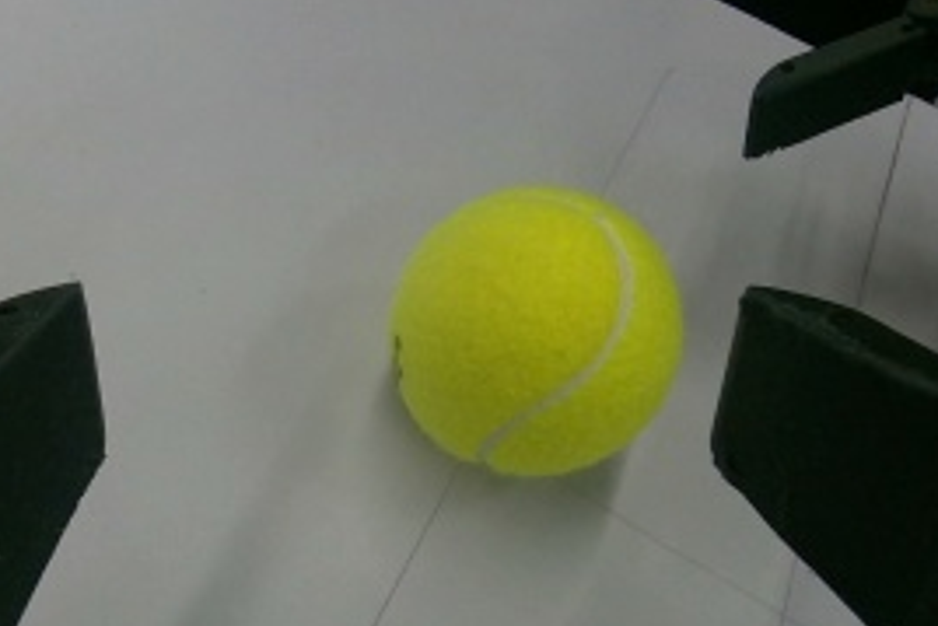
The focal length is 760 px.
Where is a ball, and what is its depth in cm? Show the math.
Pixel: (537, 333)
Endpoints: (390, 330), (680, 330)
Apparent span = 680 − 390 = 290 px
Real span ≈ 6.1 cm
Distance = focal length × real span / apparent span = 760 × 6.1 / 290 = 16.0 cm
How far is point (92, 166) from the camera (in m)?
0.217
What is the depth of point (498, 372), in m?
0.151
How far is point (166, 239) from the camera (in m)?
0.210
